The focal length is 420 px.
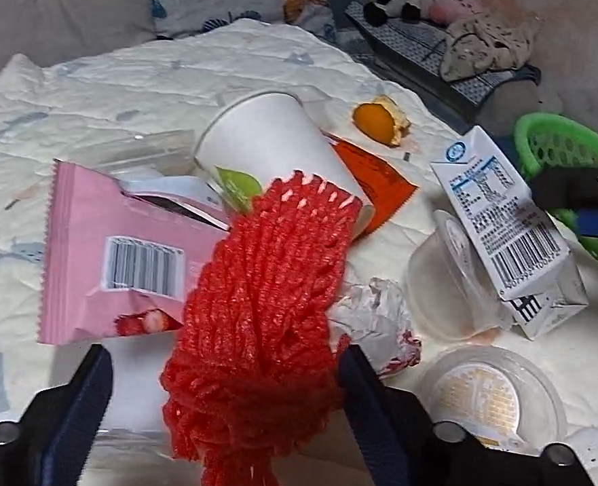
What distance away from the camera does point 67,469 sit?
0.067 meters

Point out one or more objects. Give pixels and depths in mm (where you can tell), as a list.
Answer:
- red foam net (256, 327)
- paper cup (269, 151): 204 mm
- pink wrapper (113, 252): 139 mm

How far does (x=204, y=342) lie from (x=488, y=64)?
1.073 m

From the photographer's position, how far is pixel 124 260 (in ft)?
0.457

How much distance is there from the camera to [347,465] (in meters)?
0.157

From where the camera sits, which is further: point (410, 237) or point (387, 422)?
point (410, 237)

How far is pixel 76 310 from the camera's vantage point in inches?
5.05

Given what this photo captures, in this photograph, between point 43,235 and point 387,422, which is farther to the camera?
point 43,235

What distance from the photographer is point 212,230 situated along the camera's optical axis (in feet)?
0.578

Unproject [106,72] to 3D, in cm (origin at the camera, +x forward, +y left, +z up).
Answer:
(43.2, 22.2, 20.7)

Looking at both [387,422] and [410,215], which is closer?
[387,422]

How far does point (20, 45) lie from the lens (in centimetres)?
81.5

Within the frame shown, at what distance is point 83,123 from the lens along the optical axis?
338 millimetres

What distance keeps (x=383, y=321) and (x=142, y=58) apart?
18.76 inches

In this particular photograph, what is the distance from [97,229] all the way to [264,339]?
0.253ft

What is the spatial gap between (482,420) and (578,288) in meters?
0.087

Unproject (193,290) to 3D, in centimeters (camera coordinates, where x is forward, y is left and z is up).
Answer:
(13.9, 3.6, -1.6)

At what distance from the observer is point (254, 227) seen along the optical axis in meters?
0.151
